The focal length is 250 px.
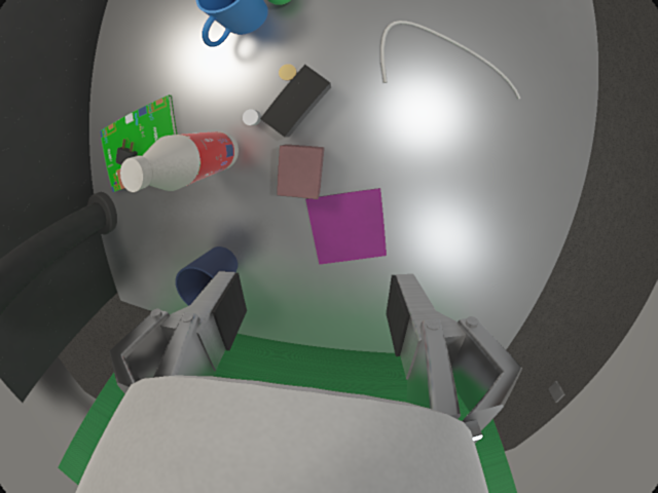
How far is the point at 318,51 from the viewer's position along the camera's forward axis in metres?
0.27

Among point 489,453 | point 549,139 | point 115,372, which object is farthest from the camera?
point 489,453

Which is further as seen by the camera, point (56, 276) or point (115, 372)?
point (56, 276)

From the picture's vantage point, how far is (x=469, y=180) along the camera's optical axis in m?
0.34

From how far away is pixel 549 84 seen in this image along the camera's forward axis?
0.815 ft

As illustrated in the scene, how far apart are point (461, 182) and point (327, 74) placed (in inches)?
9.85

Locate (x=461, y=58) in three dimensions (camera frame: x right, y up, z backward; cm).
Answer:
(19.1, 27.3, -25.8)

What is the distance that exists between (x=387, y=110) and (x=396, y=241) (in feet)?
0.65

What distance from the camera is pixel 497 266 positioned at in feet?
1.32

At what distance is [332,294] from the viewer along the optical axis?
43.6 centimetres

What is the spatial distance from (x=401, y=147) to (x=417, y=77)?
107 mm

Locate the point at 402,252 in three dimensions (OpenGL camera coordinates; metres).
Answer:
(0.119, -0.009, -0.396)

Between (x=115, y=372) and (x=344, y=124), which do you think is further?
(x=344, y=124)

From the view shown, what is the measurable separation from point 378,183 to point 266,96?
0.667 feet

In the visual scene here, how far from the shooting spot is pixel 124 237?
40.6cm

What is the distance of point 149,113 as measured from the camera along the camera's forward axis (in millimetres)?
295

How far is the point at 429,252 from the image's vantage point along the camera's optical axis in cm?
39.4
